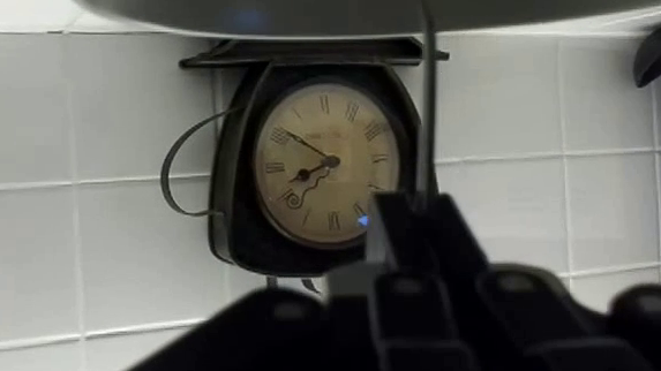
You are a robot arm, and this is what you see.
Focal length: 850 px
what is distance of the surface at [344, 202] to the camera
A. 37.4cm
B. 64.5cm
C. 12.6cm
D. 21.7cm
B. 64.5cm

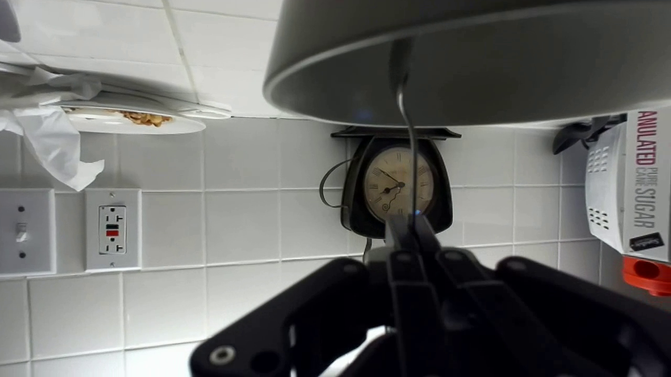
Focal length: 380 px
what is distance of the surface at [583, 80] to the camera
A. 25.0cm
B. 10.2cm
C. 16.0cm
C. 16.0cm

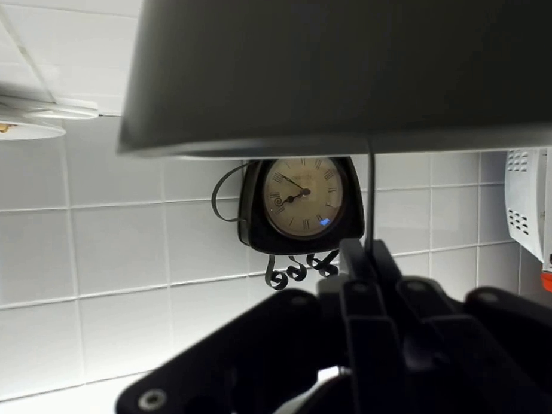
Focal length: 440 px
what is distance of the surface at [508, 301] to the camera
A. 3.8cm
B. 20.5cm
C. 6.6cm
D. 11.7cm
D. 11.7cm

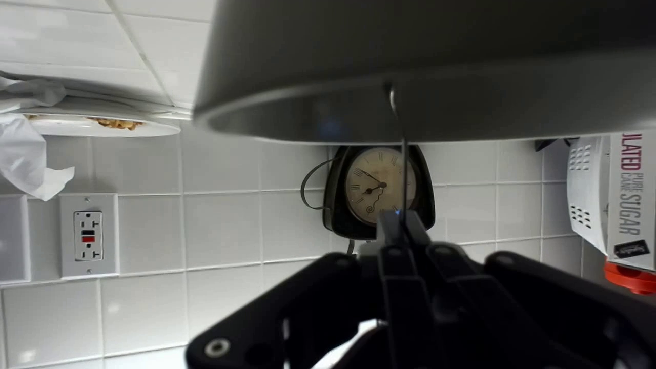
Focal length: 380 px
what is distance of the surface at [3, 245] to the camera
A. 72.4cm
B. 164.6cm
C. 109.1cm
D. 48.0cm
D. 48.0cm

